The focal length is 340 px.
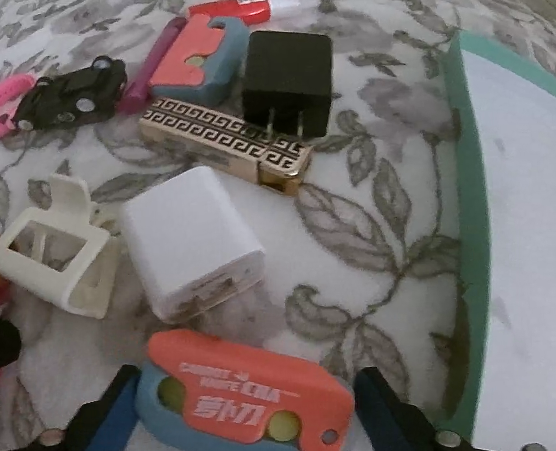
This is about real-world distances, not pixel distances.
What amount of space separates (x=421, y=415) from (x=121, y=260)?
0.127 meters

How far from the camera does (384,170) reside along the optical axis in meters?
0.154

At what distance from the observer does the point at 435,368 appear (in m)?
0.117

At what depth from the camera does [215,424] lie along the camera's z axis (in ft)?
0.295

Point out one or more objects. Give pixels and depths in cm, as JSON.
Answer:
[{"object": "teal tray", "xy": [469, 198], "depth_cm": 13.3}, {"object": "coral knife toy", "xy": [246, 401], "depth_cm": 9.3}]

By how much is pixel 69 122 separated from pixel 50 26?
17.6cm

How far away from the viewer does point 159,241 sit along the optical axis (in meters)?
0.107

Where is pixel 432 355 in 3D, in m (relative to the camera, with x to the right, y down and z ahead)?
(0.064, 0.050, 0.119)

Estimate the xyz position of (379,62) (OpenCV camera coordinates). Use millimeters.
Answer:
(65, -104, 188)

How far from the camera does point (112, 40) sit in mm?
205

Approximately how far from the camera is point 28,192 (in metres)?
0.149

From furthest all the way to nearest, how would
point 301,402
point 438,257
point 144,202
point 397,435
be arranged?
point 438,257 → point 144,202 → point 301,402 → point 397,435

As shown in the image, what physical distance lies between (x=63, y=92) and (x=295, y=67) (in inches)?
4.79

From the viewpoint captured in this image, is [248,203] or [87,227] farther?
[248,203]

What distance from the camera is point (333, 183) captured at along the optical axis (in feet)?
0.493

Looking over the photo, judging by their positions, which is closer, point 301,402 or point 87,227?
point 301,402

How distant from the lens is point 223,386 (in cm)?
9.5

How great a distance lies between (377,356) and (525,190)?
12.7 cm
